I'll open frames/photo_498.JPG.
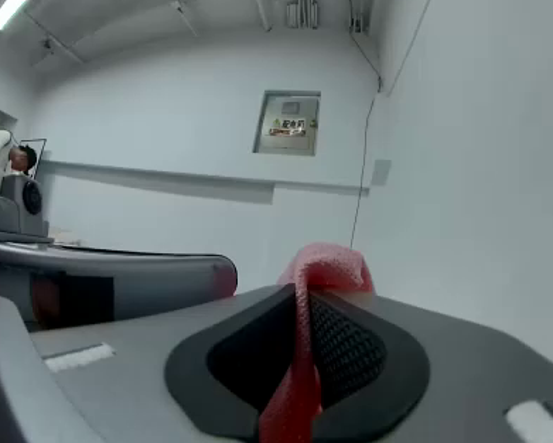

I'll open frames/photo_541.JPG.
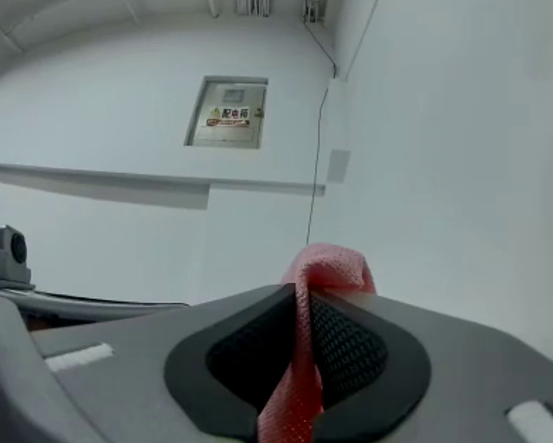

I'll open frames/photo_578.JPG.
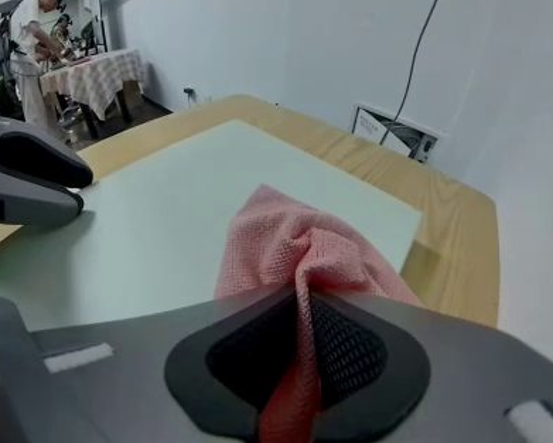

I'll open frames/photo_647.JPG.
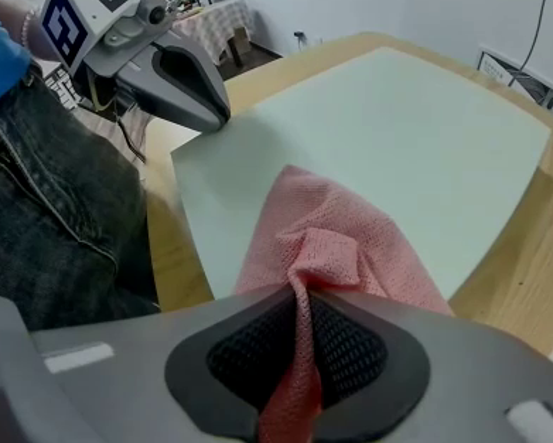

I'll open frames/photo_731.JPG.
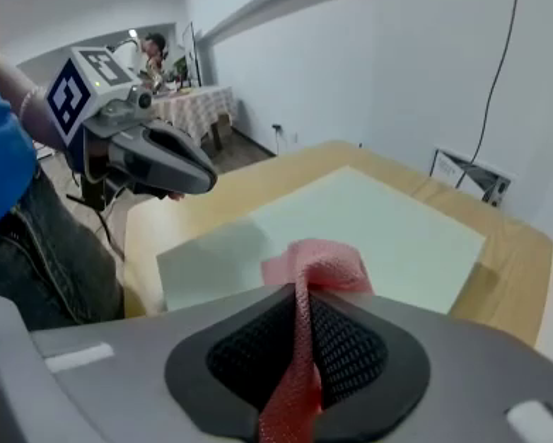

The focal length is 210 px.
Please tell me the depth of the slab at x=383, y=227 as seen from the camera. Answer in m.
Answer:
0.24 m
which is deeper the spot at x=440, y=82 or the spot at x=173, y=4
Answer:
The spot at x=173, y=4
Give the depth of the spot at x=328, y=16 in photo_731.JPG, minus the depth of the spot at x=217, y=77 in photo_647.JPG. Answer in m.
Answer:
0.63 m
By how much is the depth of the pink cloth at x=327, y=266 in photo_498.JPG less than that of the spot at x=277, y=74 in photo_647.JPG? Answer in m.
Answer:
0.25 m
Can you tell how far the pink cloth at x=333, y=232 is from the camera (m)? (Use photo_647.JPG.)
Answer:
0.13 m
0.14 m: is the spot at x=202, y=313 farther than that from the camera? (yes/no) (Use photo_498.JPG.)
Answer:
No
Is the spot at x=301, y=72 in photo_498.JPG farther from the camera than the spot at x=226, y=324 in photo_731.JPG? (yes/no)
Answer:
Yes
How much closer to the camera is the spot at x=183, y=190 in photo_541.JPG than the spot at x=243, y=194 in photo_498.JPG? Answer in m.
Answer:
0.34 m
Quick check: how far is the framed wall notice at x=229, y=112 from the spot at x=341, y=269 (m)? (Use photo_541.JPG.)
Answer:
1.43 m
